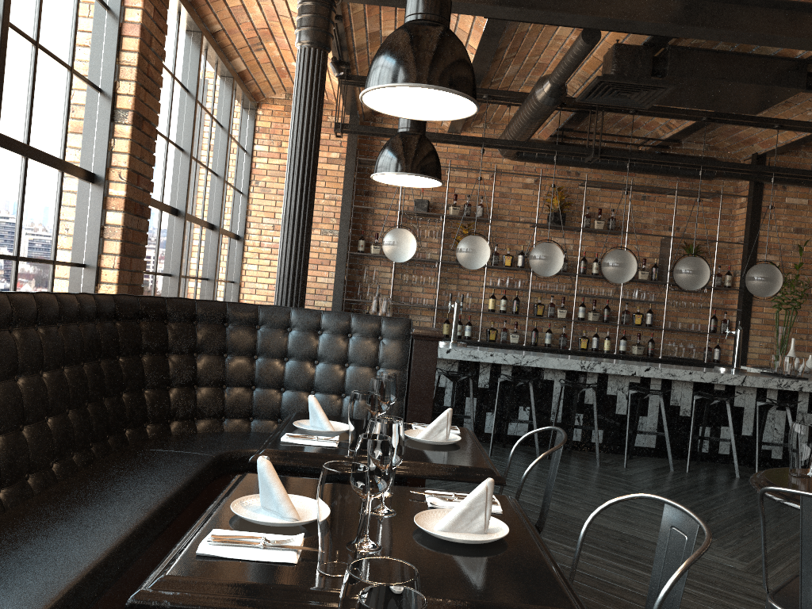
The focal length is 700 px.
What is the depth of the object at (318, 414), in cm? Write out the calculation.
Edge pixels: (308, 395), (349, 430)
Real size: about 21.5 cm
Apparent size = sqrt((349 - 308)^2 + (430 - 395)^2) = 54 px
Distance = focal length * real size / apparent size = 700 * 21.5 / 54 = 278.7 cm
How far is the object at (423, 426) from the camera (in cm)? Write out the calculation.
Edge pixels: (405, 430), (460, 430)
Real size: about 24.2 cm
Apparent size = 460 - 405 = 55 px
Distance = focal length * real size / apparent size = 700 * 24.2 / 55 = 308.0 cm
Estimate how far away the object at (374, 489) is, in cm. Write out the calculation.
Edge pixels: (383, 433), (370, 553)
Real size: about 26.5 cm
Apparent size = sqrt((383 - 370)^2 + (553 - 433)^2) = 121 px
Distance = focal length * real size / apparent size = 700 * 26.5 / 121 = 153.3 cm
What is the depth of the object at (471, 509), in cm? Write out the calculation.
Edge pixels: (414, 522), (494, 482)
Real size: about 21.7 cm
Apparent size = sqrt((494 - 414)^2 + (522 - 482)^2) = 89 px
Distance = focal length * real size / apparent size = 700 * 21.7 / 89 = 170.7 cm
